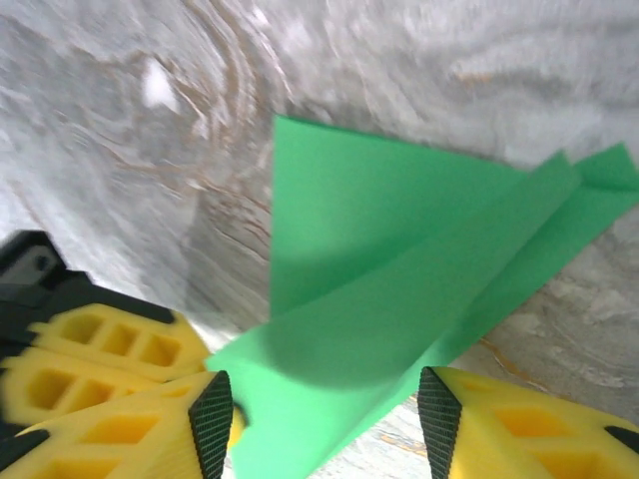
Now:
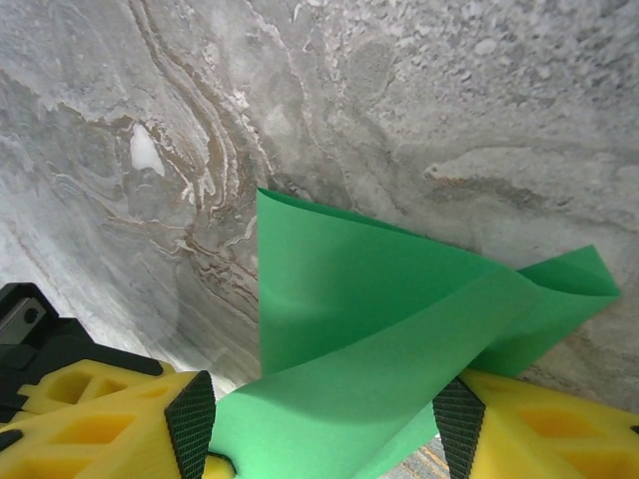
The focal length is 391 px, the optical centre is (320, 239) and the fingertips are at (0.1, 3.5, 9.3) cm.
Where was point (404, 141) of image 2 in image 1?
[428, 39]
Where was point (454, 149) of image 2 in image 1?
[481, 40]
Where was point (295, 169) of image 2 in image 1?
[312, 85]
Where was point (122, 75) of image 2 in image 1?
[136, 5]
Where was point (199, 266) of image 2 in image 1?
[208, 205]
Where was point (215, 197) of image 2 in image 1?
[228, 127]
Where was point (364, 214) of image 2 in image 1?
[384, 125]
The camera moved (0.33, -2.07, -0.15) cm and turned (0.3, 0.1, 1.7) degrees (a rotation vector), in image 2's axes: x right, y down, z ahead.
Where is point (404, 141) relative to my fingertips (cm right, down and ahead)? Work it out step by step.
Match in image 1: (428, 39)
Lens distortion: small
Without the rotation = (428, 39) rotated by (-0.3, -0.1, -1.7) degrees = (421, 39)
Shift in y = 39 − 141 = -102 px
Pixels from centre = 39 − 239 = -200 px
Depth = (focal length × move down − pixels from centre × move ahead) / shift = (391 × (-2.07) − (-200) × (-0.15)) / (-102) = (-809.37 − 30) / (-102) = -839.37 / (-102) = 8.2 cm
Right of the camera = (x − centre x) × depth / focal length = (404 − 320) × 8.2 / 391 = 1.8 cm
Down from the camera = (y − centre y) × depth / focal length = (141 − 239) × 8.2 / 391 = -2.1 cm
Offset = (right, down, depth) − fingertips = (1.8, -2.1, 8.2) − (0.1, 3.5, 9.3) = (1.7, -5.6, -1.1) cm
If I closed now, would that point be between the fingertips? no
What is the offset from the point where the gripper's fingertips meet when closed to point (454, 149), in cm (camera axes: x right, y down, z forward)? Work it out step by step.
Match in image 1: (481, 40)
Lens distortion: small
Without the rotation = (481, 40) rotated by (-0.3, -0.1, -1.7) degrees = (474, 38)
Shift in y = 38 − 149 = -111 px
Pixels from centre = 38 − 239 = -201 px
Depth = (focal length × move down − pixels from centre × move ahead) / shift = (391 × (-2.07) − (-201) × (-0.15)) / (-111) = (-809.37 − 30.15) / (-111) = -839.52 / (-111) = 7.6 cm
Right of the camera = (x − centre x) × depth / focal length = (454 − 320) × 7.6 / 391 = 2.6 cm
Down from the camera = (y − centre y) × depth / focal length = (149 − 239) × 7.6 / 391 = -1.7 cm
Offset = (right, down, depth) − fingertips = (2.6, -1.7, 7.6) − (0.1, 3.5, 9.3) = (2.5, -5.2, -1.7) cm
If I closed now, would that point be between the fingertips? no
